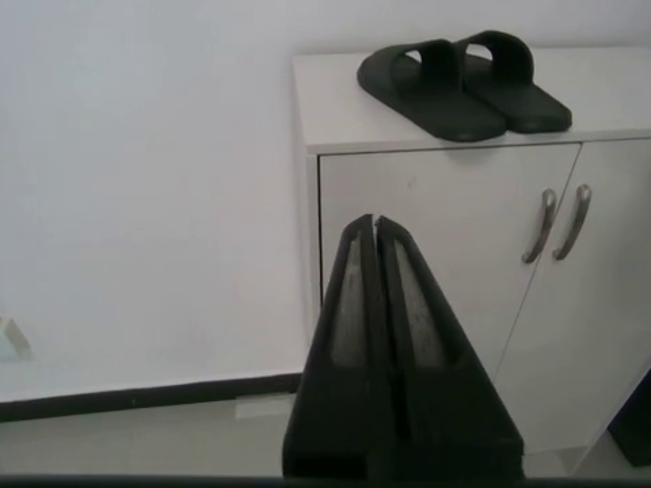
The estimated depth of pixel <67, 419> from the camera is 841 mm.
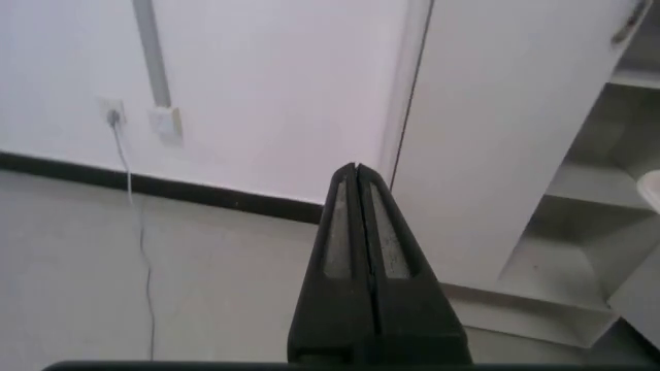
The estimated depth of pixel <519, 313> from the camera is 680 mm.
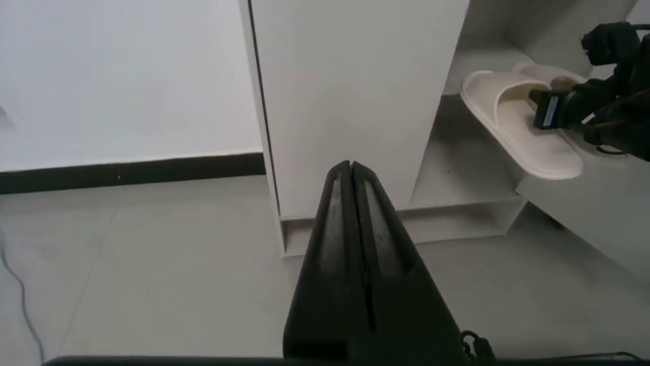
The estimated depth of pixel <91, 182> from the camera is 685 mm.
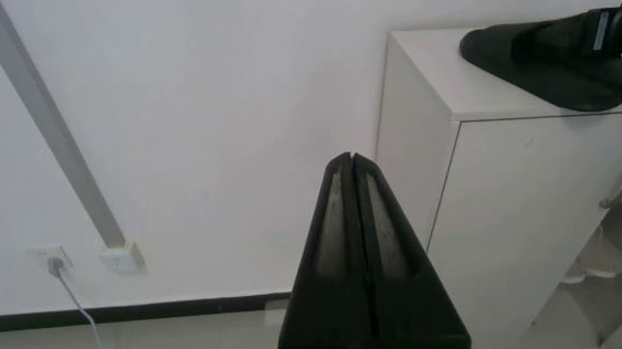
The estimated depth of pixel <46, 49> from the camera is 484 mm.
